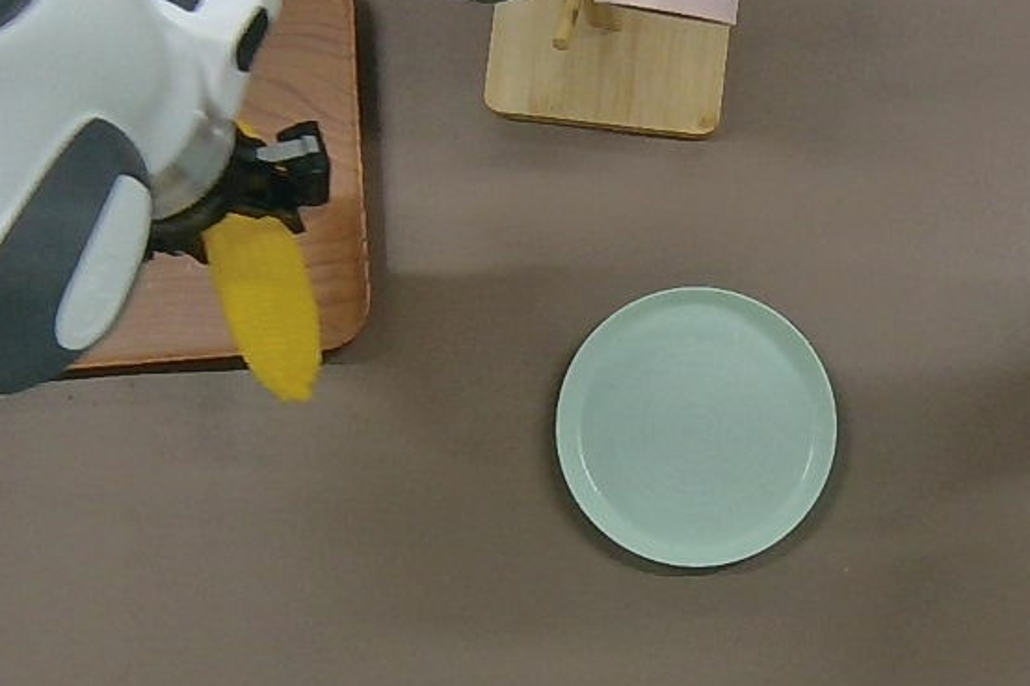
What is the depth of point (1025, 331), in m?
0.857
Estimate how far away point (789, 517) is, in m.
0.840
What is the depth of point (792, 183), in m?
0.873
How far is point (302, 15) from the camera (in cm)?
87.2
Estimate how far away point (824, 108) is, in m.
0.876
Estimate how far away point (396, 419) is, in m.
0.849
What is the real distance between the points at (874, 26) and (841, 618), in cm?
40.8
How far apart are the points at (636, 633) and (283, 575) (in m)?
0.238
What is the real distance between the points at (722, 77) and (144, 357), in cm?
43.2
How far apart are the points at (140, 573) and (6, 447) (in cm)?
12.4
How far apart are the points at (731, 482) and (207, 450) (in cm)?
35.2
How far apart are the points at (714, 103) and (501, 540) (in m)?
0.331
